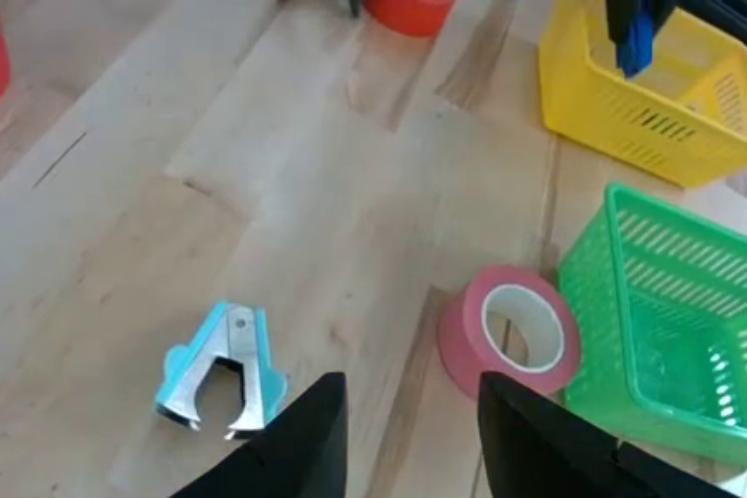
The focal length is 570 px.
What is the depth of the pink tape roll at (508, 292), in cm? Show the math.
Real span ≈ 6.5 cm
Edges: (438, 332), (576, 329)
Span in the image = √((576 − 438)² + (332 − 329)²) = 138 px
Depth = focal length × real span / span in the image = 570 × 6.5 / 138 = 26.8 cm
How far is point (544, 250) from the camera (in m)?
0.311
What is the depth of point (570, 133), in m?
0.355
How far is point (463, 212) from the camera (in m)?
0.300
